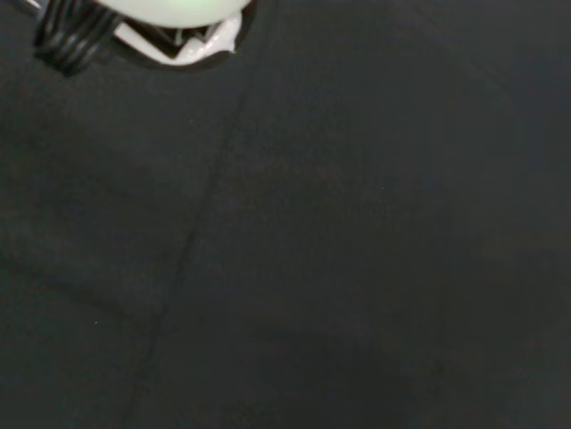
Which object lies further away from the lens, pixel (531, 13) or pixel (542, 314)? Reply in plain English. That's pixel (531, 13).
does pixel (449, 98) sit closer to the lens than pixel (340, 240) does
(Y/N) N.
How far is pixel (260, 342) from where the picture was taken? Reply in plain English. Estimated at 0.33 meters.
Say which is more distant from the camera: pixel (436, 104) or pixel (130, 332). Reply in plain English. The more distant is pixel (436, 104).
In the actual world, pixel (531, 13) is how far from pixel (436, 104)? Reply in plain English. That's roughly 0.32 meters.
